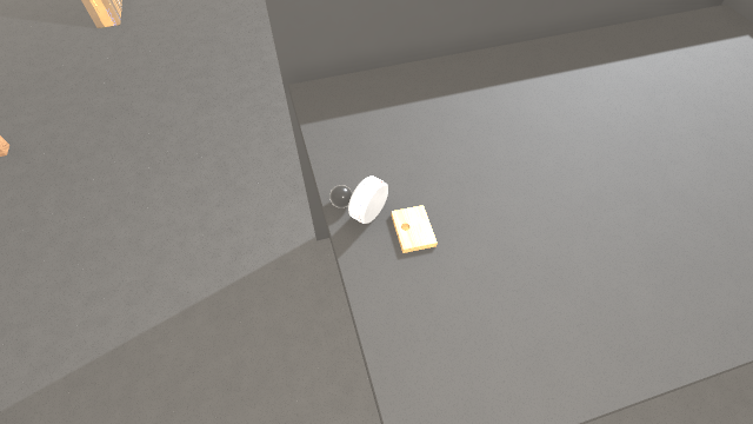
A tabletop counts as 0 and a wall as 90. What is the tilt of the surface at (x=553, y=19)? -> 90 degrees.
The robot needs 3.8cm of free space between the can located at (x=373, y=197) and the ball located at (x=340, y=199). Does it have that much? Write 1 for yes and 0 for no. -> 0
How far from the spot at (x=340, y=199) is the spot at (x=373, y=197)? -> 7.6cm.
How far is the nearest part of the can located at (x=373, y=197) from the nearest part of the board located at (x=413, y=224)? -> 1.9cm.
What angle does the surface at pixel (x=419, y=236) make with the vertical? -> 90 degrees.
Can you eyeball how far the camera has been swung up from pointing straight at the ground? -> 36 degrees.
